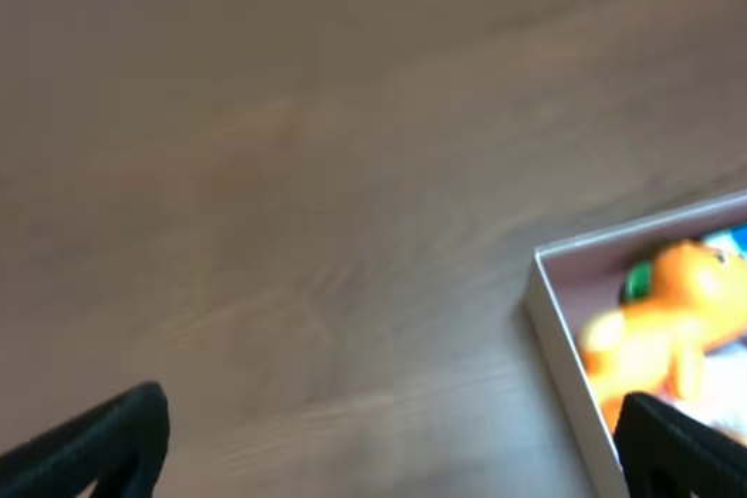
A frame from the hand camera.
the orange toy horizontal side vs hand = right
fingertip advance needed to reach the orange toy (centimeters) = 17
